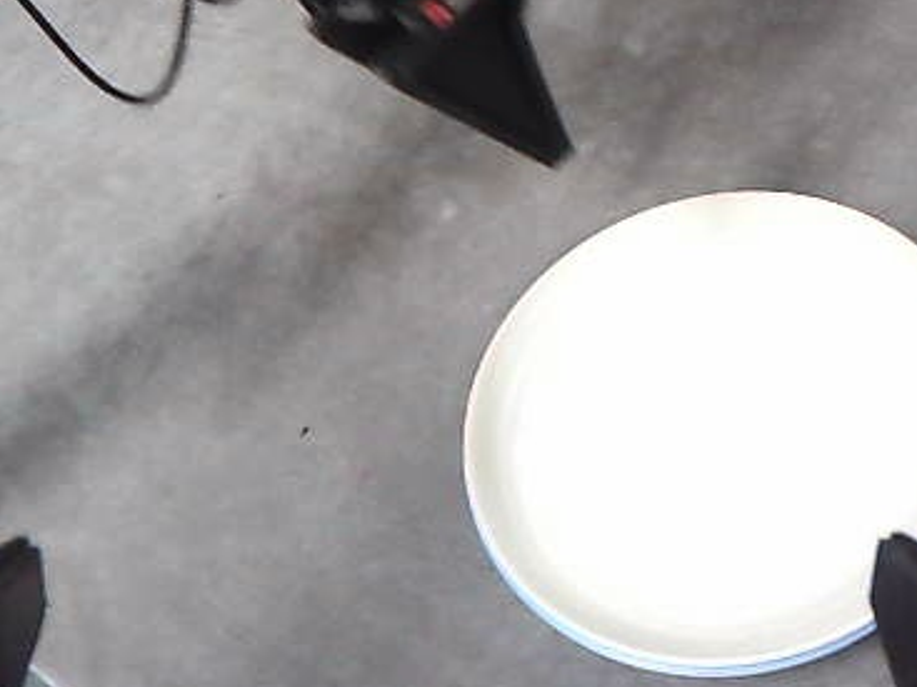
- distance gripper fingertips→the white plate at (735, 418), in cm?
- 34.7cm.
